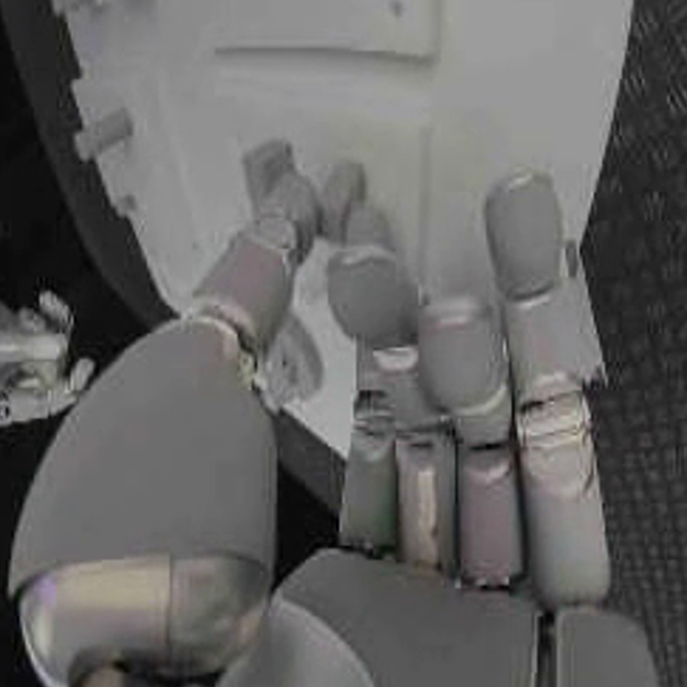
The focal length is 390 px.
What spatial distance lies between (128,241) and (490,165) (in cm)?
41.5

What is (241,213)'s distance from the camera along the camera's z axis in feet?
0.66

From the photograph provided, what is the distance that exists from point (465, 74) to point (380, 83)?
0.03 metres

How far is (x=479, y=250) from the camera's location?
0.403ft

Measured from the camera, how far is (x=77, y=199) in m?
0.48

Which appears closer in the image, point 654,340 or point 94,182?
point 654,340

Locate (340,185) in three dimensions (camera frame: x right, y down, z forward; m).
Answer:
(-0.001, -0.041, 0.121)

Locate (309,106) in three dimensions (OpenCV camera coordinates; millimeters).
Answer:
(-12, -67, 125)

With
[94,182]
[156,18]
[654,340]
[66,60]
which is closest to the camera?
[654,340]

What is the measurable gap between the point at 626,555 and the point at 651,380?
0.09 m

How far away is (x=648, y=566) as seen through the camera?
0.466 ft

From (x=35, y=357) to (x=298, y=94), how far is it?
0.26m

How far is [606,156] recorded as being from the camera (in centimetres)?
8.7

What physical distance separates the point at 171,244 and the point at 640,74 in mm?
314

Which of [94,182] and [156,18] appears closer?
[156,18]

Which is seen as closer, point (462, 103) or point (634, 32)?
point (634, 32)

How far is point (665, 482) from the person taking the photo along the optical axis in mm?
118

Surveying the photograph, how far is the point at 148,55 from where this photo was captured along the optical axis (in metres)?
0.18

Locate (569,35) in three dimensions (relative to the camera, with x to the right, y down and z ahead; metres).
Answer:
(0.055, -0.059, 0.072)

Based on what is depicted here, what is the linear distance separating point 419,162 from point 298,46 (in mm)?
52

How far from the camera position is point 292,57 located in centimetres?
12.8

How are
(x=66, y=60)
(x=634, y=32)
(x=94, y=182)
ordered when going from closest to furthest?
(x=634, y=32) < (x=66, y=60) < (x=94, y=182)

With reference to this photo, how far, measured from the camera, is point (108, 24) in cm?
19.3
